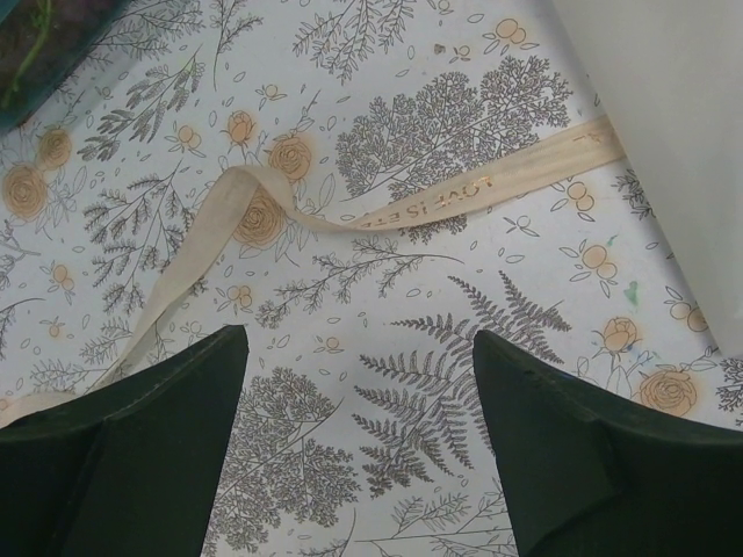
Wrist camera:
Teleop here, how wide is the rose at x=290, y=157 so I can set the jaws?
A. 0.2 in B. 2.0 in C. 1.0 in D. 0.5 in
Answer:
C. 1.0 in
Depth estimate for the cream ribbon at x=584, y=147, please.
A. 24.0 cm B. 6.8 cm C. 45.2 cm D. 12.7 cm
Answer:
A. 24.0 cm
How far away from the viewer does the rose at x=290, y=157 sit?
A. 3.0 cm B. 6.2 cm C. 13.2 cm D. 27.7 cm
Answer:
D. 27.7 cm
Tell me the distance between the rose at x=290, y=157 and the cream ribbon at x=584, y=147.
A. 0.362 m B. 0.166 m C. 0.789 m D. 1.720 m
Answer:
B. 0.166 m
